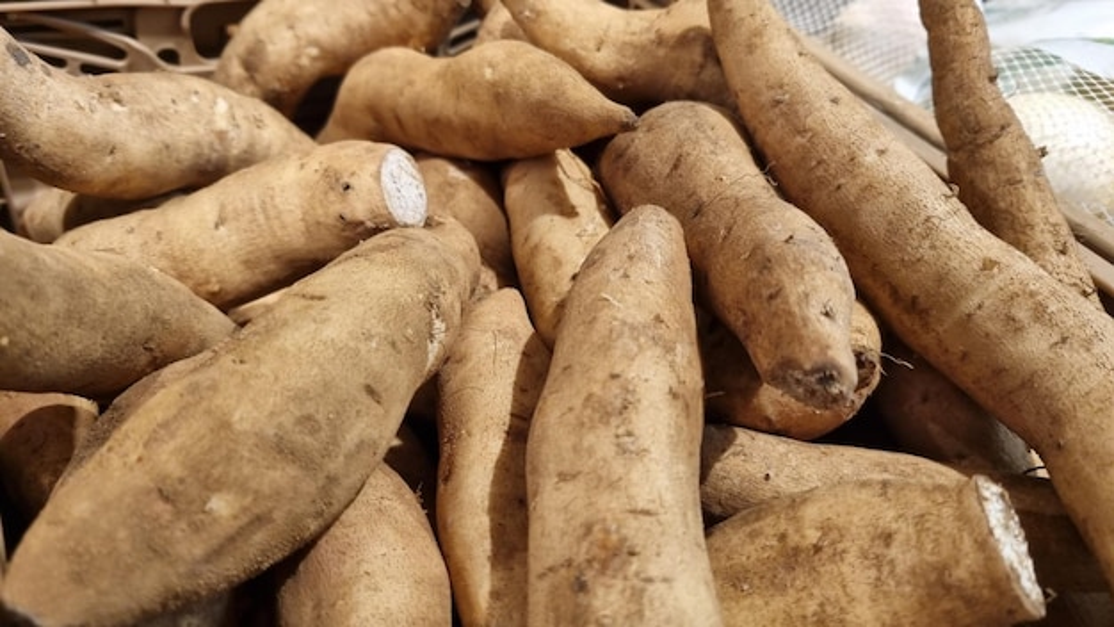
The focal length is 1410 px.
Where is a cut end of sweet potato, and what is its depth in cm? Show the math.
Position in the image: (1011, 544)
Edges: (983, 476), (1040, 617)
Size in pixels = sqrt((1040 - 983)^2 + (617 - 476)^2) = 152 px
Physical size: about 5.0 cm
Depth = focal length * physical size / size in pixels = 1410 * 5.0 / 152 = 46.4 cm
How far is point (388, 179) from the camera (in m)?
0.598
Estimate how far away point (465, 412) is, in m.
0.559
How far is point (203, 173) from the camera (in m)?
0.655
